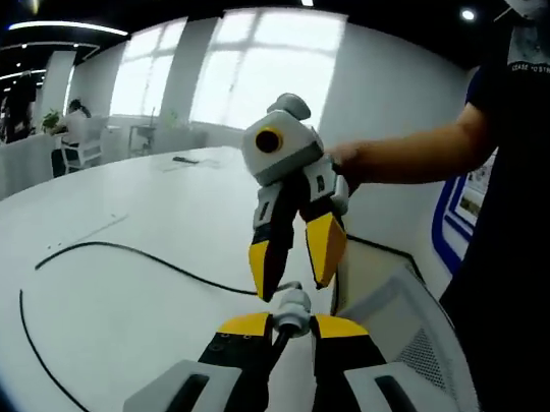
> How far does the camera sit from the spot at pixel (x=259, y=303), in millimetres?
359
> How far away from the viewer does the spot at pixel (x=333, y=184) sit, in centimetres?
16.9
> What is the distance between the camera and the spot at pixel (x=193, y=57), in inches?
98.1
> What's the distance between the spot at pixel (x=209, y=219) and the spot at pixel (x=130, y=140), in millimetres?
3180
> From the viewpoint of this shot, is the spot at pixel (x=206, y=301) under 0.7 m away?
yes
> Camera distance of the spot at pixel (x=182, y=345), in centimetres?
24.0
